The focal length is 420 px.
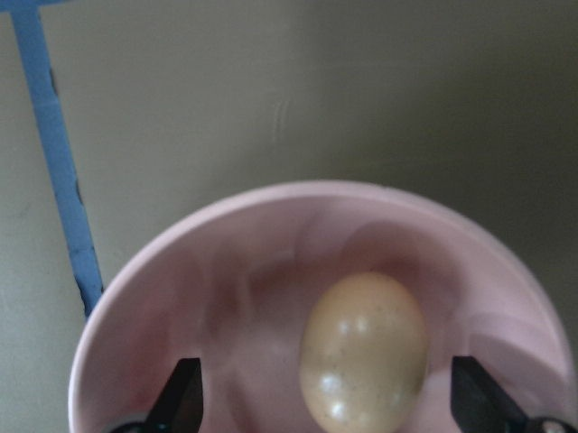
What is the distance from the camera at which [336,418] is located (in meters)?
0.131

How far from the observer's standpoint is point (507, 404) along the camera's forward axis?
11.3cm

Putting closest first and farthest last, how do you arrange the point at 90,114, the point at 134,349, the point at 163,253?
1. the point at 163,253
2. the point at 134,349
3. the point at 90,114

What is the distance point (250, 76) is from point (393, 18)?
0.172 feet

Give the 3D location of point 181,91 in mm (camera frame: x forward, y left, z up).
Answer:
(147, 39, 44)

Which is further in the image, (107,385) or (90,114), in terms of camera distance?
(90,114)

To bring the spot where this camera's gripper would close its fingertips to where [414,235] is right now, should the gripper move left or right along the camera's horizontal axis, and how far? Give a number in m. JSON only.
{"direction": "right", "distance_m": 0.027}

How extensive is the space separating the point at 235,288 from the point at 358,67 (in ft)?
0.293

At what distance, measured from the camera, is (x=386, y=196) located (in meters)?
0.099

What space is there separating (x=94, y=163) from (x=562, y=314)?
7.40 inches

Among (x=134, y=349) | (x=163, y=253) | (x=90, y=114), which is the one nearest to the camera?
(x=163, y=253)

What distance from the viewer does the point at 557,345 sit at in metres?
0.107

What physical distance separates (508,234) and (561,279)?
0.028m

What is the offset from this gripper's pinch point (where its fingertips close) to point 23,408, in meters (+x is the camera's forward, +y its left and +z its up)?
(0.013, 0.124, -0.022)

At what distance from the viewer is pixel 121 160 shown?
152 millimetres

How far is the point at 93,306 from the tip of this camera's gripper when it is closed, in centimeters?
9.3

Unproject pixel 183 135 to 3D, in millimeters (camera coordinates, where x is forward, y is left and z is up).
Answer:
(150, 39, 29)

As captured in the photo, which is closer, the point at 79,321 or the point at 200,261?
the point at 200,261

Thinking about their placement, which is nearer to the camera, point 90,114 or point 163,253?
point 163,253

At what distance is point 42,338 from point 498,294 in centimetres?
16.8

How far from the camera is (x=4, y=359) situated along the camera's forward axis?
0.555 feet

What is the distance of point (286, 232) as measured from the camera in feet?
0.460

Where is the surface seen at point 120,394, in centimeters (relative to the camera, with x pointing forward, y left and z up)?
(12.5, 5.2, -5.4)

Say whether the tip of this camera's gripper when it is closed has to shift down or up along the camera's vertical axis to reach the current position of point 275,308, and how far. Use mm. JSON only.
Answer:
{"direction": "up", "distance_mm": 24}

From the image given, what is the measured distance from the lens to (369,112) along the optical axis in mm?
148

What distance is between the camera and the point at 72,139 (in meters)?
0.151

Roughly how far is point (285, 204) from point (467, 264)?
0.185ft
